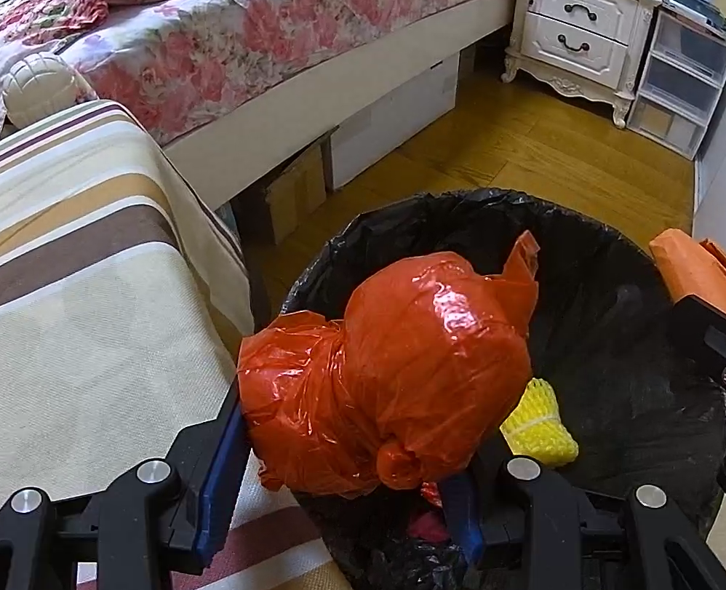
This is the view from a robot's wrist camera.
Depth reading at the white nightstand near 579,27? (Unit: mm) The white nightstand near 579,27 sits about 1264 mm away.
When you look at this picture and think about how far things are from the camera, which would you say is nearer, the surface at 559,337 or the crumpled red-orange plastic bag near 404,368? I'd say the crumpled red-orange plastic bag near 404,368.
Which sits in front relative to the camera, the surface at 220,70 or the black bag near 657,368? The black bag near 657,368 is nearer.
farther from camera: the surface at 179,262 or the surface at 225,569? The surface at 179,262 is deeper.
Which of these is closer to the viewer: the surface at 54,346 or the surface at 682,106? the surface at 54,346
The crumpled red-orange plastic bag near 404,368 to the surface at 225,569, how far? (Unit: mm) Approximately 81 mm.
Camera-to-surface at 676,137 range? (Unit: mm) The surface at 676,137 sits about 1340 mm away.
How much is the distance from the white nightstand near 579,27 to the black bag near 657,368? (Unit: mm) The distance is about 1547 mm.
